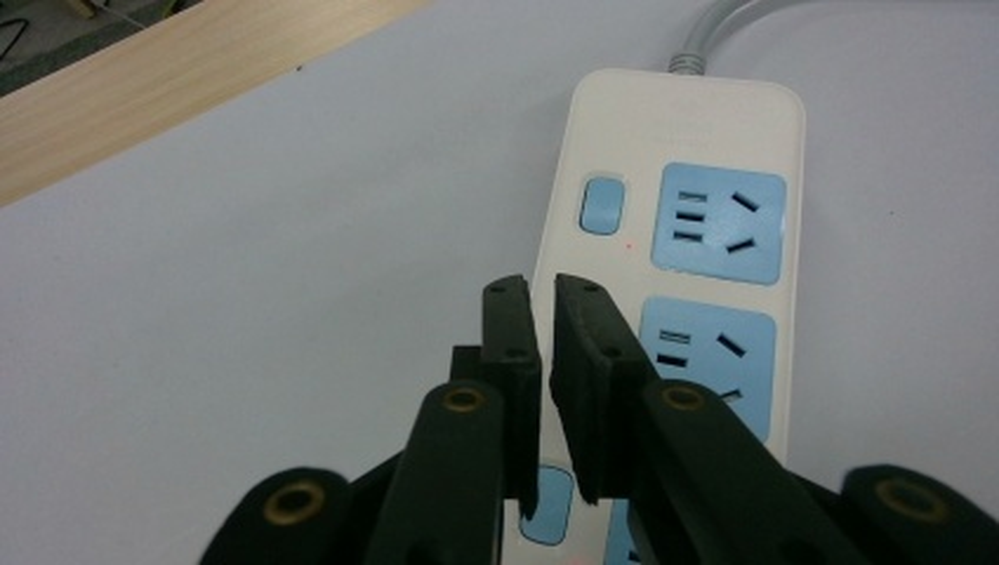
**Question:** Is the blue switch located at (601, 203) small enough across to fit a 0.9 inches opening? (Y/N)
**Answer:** Y

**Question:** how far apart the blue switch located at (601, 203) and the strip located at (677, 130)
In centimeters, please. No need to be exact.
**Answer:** 3 centimeters

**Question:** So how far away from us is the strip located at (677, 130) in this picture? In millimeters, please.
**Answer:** 155 millimeters

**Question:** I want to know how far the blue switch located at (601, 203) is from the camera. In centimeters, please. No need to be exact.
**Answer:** 15 centimeters

